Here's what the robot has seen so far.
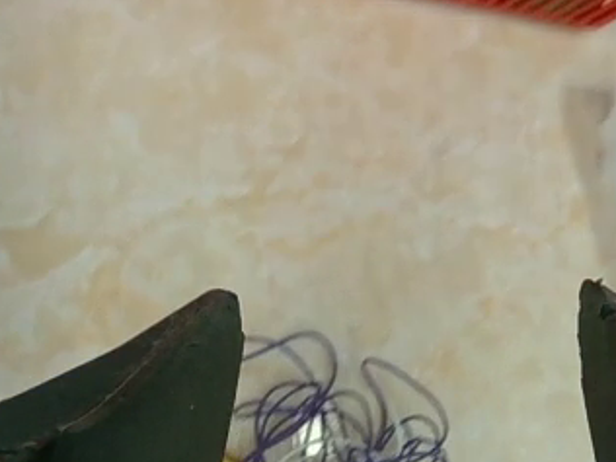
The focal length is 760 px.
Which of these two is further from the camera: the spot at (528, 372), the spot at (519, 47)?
spot at (519, 47)
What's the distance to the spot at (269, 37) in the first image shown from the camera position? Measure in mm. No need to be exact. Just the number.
469
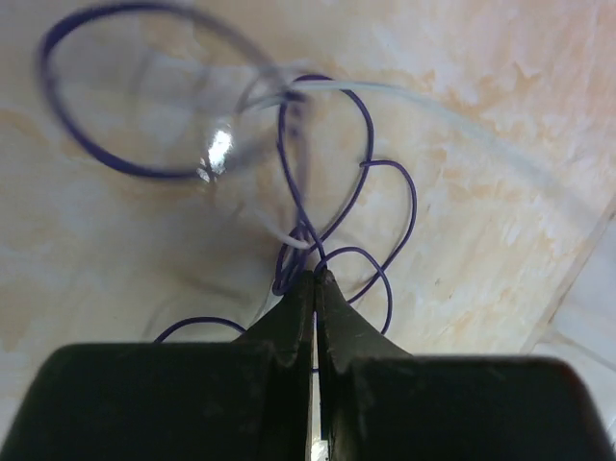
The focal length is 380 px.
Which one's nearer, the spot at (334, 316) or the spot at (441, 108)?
spot at (334, 316)
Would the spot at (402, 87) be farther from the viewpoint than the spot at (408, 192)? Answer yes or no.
No.
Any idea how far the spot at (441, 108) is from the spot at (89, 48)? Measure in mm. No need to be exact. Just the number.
127
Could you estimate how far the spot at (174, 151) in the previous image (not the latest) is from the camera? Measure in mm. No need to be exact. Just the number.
426
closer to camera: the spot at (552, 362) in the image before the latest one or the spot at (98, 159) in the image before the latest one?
spot at (98, 159) in the image before the latest one
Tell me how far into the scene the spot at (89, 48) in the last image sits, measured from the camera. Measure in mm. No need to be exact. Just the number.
83
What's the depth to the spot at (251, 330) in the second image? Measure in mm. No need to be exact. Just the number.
88
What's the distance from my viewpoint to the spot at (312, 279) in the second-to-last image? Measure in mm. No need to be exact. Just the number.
435
